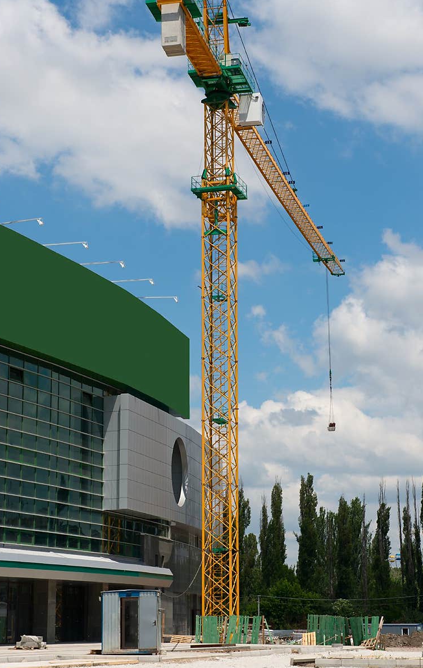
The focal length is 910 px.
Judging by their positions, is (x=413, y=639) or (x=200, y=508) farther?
(x=200, y=508)

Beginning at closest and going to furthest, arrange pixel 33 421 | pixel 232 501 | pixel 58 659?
pixel 58 659 < pixel 33 421 < pixel 232 501

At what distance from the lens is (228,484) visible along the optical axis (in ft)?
218

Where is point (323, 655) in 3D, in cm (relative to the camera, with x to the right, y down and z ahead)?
(525, 1511, 4274)

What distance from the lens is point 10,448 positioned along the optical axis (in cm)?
5053

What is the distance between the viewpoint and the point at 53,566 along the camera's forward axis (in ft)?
169

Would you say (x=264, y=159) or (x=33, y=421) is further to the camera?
(x=264, y=159)

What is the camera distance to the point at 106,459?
6081 centimetres

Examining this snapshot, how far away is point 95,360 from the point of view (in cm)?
5891

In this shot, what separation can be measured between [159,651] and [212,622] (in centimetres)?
1881

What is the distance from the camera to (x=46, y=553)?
172ft

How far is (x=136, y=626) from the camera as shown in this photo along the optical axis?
38573 millimetres

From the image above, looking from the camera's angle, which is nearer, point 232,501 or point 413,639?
point 413,639

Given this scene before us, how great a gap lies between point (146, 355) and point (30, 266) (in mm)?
16496

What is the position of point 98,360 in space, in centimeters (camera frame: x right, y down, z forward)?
(-731, 173, 5929)

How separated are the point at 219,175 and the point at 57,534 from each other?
98.2ft

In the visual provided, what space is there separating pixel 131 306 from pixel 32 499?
17999 millimetres

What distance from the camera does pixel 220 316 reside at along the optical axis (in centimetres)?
6851

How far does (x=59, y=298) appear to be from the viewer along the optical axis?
5578cm

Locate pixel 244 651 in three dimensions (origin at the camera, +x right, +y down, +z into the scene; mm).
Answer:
(1706, 16607, 47698)

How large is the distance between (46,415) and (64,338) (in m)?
4.80

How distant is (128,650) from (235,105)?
149 ft

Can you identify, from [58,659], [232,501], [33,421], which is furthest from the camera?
[232,501]
